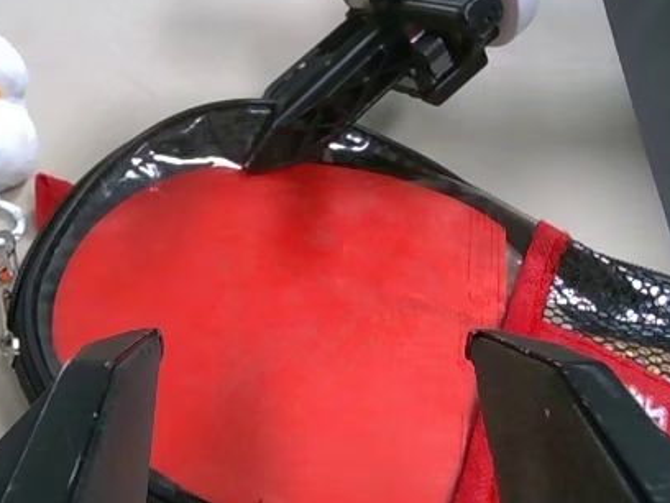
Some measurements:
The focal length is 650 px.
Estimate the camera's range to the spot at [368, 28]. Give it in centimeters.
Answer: 23.2 cm.
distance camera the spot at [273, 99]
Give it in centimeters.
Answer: 24.7 cm.
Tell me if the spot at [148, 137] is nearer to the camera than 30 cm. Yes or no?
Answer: Yes.
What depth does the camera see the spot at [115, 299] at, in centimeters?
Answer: 20.2 cm.
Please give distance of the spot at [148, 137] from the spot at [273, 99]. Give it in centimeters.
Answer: 4.9 cm.
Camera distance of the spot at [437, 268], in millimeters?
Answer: 238 mm.
